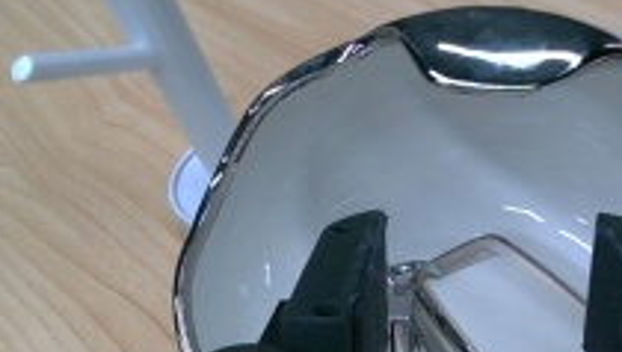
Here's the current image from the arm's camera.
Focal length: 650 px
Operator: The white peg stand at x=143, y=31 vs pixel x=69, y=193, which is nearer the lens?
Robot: white peg stand at x=143, y=31
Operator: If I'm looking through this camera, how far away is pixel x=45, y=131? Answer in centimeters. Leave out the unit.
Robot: 36
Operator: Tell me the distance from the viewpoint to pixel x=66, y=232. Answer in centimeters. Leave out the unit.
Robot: 31
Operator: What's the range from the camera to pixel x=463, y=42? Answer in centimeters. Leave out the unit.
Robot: 14
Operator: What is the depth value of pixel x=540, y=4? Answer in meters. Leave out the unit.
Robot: 0.32
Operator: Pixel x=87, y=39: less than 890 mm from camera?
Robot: Yep
